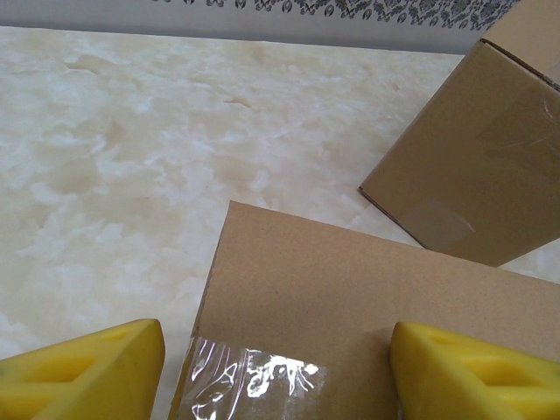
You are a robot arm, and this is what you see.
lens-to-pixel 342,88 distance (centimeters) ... 43.0
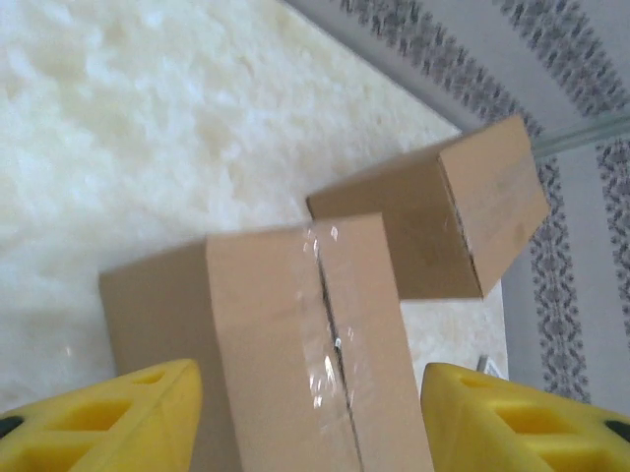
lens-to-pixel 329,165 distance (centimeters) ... 47.6
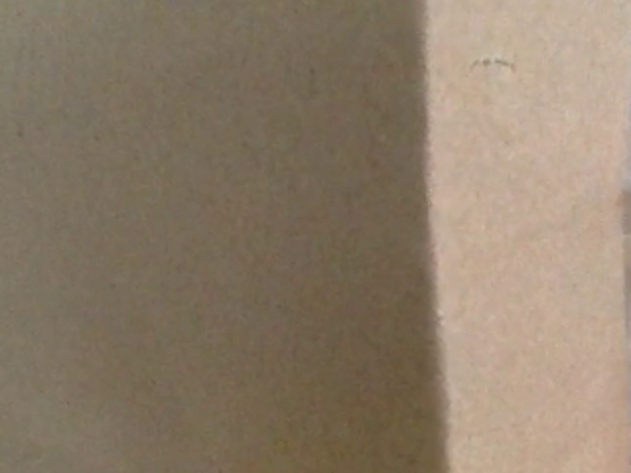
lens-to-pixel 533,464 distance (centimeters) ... 8.0
